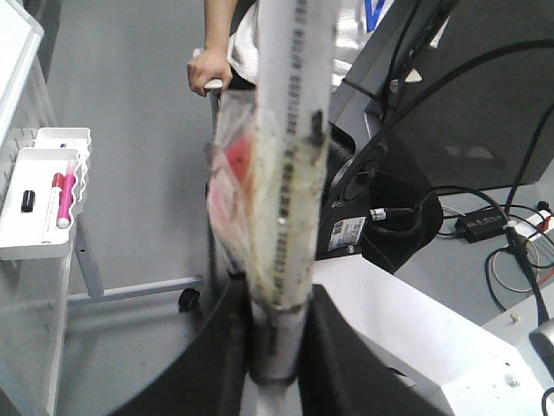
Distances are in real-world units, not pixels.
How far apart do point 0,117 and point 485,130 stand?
150.4 centimetres

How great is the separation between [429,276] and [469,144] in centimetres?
50.5

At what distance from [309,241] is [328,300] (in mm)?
19

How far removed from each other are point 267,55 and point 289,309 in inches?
2.15

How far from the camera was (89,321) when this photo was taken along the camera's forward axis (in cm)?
123.8

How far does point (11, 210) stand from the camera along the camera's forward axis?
59.1 centimetres

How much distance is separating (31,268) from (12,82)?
11.17 inches

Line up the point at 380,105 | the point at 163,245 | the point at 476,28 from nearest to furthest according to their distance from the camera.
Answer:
1. the point at 380,105
2. the point at 476,28
3. the point at 163,245

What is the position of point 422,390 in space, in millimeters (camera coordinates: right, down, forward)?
(165, 207, 506)

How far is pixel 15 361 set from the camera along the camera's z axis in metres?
0.564

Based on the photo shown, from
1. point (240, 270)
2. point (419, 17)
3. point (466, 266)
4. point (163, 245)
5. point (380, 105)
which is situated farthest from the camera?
point (466, 266)

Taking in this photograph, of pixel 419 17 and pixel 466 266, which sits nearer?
pixel 419 17

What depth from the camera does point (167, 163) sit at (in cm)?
173.7

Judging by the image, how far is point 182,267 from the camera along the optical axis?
138.9cm

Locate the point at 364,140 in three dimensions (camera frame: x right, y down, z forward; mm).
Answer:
(89, -69, 442)

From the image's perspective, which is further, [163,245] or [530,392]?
[163,245]

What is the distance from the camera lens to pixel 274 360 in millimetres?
101

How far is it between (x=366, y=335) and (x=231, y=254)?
1.399 ft

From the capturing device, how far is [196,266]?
1397 mm

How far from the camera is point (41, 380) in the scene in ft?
2.191

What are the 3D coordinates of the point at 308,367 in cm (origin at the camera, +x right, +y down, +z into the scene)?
(0.7, 3.3, 9.3)

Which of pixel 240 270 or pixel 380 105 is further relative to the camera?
pixel 380 105

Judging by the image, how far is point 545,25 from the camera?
125.7 cm
